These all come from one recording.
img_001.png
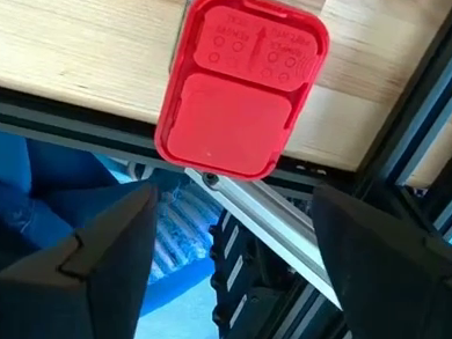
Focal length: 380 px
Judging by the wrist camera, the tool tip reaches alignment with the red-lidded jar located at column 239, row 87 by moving up.
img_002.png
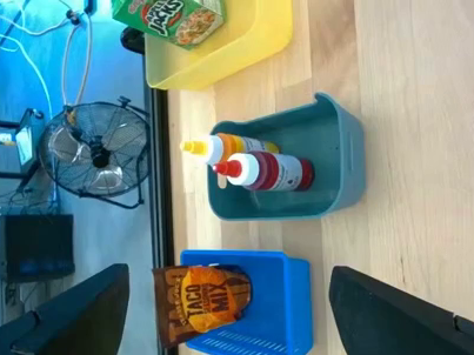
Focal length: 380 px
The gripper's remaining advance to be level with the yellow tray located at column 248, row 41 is 12.6 inches.
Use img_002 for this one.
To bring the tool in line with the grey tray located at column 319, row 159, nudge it right.
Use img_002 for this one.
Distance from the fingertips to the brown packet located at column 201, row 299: 12.0 inches.
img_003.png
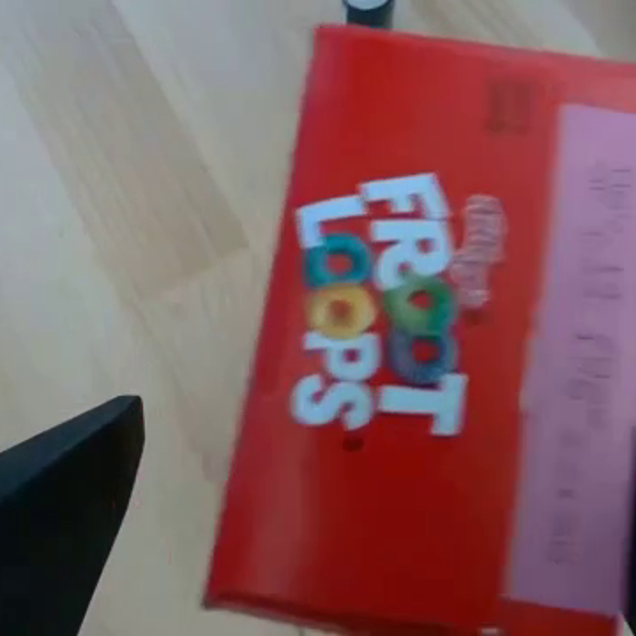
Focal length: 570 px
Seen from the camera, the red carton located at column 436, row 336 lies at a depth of 2.4 inches.
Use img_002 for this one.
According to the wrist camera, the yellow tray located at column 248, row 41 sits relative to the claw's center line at 3.5 inches up.
